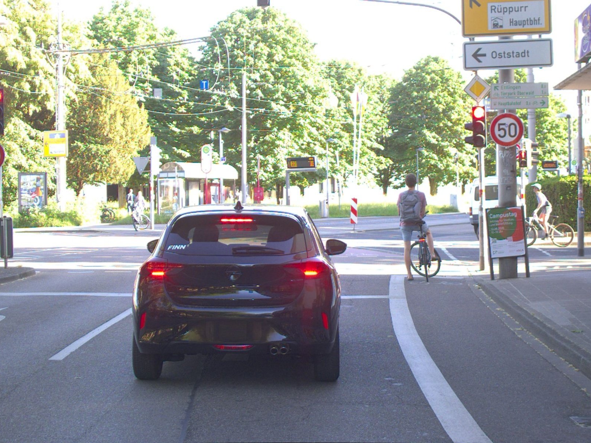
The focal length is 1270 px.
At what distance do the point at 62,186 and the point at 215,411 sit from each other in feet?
201

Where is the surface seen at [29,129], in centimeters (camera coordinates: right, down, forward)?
(-1364, -469, 6494)

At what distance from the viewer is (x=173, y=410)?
30.0ft

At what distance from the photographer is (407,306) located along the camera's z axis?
1729cm

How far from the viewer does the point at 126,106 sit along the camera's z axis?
68050 mm

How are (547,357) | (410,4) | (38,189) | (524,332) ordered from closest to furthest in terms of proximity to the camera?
1. (547,357)
2. (524,332)
3. (410,4)
4. (38,189)

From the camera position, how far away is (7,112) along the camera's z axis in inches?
2582

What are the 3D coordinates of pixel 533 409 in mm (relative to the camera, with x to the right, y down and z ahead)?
(1779, 1398, 9450)

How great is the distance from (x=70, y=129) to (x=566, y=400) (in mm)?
52043

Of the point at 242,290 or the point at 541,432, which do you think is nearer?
the point at 541,432

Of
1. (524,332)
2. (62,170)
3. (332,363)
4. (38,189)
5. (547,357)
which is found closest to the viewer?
(332,363)

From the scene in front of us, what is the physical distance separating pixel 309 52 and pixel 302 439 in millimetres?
72498

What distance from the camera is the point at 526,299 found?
17.2m

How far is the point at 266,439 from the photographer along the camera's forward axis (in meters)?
8.15

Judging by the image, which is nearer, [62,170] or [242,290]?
[242,290]

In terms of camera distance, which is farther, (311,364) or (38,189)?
(38,189)

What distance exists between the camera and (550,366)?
37.8 ft

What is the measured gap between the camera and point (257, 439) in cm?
816

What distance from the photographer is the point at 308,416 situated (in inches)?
360

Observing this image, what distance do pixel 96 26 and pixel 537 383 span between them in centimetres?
5796

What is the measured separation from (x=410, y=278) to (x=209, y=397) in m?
13.1

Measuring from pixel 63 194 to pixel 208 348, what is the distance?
173 ft

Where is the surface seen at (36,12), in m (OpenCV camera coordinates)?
(-13.29, -10.69, 64.96)
